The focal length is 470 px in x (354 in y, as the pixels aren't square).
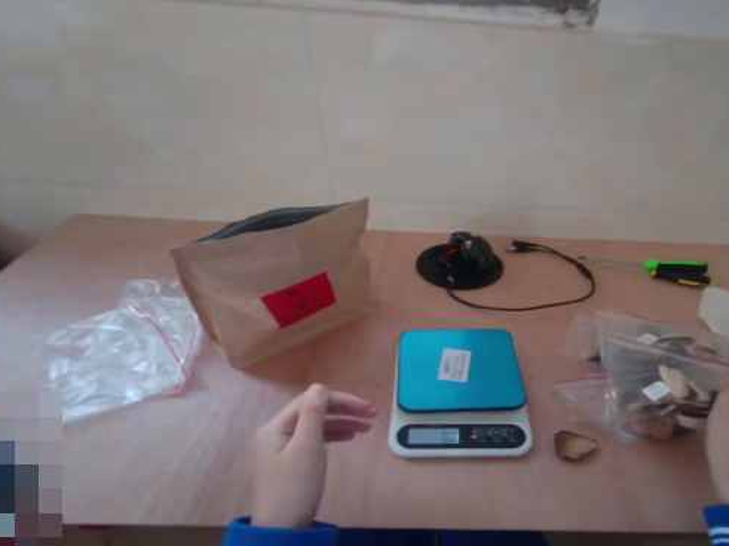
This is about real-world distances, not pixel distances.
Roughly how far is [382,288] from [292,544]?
40.9cm

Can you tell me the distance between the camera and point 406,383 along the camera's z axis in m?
0.481

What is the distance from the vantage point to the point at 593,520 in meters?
0.372

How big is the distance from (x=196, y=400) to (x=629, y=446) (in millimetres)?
433

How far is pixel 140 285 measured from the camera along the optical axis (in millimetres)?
663

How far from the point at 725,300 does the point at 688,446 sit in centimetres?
29.8

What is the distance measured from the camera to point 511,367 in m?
0.480

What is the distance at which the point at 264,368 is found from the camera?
1.794ft

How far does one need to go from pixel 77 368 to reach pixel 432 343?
363 mm

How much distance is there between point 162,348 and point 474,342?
1.104ft

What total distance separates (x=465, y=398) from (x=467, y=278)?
24.2 cm

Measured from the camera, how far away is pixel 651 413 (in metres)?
0.396

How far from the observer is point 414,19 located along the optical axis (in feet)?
1.682

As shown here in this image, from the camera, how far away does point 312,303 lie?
497 mm

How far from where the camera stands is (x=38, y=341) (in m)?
0.596

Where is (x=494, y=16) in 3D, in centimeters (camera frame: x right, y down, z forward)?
(14.2, -36.5, 49.3)

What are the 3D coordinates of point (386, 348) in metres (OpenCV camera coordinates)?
(0.030, 0.117, 0.550)

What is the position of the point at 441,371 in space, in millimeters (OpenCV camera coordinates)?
(83, 137, 485)
